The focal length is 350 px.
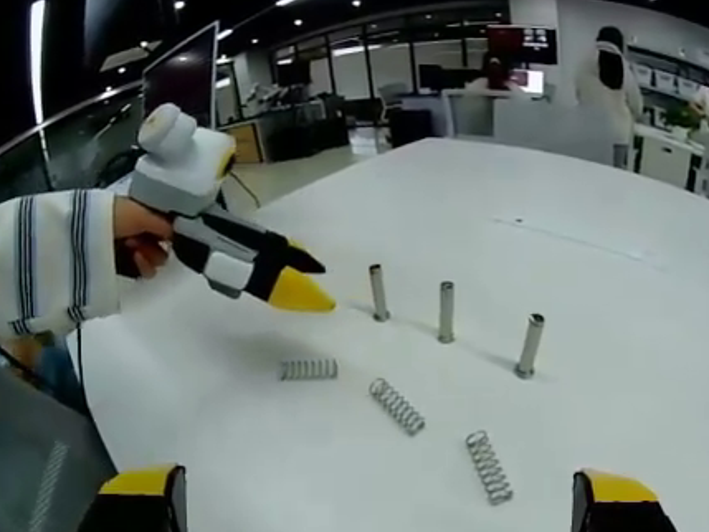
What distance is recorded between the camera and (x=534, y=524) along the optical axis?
0.480 ft

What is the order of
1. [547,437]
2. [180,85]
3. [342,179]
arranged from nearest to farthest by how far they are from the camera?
[547,437] → [180,85] → [342,179]

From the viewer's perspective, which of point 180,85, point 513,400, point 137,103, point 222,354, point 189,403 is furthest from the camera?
point 137,103

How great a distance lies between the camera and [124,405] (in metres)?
0.282

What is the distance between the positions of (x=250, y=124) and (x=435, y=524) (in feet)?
17.473

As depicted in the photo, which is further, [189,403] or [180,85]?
[180,85]

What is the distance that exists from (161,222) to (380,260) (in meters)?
0.281

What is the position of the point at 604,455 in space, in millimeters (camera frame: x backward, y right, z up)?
(-172, 177, -126)

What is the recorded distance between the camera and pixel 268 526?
0.173 m

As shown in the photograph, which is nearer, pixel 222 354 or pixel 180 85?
pixel 222 354

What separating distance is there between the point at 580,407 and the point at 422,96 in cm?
505.8

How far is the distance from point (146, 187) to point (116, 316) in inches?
13.15

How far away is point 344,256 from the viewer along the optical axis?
0.468 meters

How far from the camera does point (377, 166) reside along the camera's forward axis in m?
0.878

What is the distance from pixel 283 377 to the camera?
0.291 m

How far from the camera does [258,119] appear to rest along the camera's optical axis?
183.79 inches

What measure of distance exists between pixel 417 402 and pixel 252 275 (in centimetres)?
15.7

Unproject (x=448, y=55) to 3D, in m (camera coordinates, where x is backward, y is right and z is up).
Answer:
(-4.460, 1.331, 3.239)

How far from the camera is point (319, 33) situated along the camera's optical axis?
16.576 ft

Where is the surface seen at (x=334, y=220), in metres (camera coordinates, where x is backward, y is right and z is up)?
(-0.586, -0.033, 0.077)

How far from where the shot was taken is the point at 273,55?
5.389 m

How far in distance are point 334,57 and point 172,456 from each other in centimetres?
622.9

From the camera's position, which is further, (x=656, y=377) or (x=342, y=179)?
(x=342, y=179)
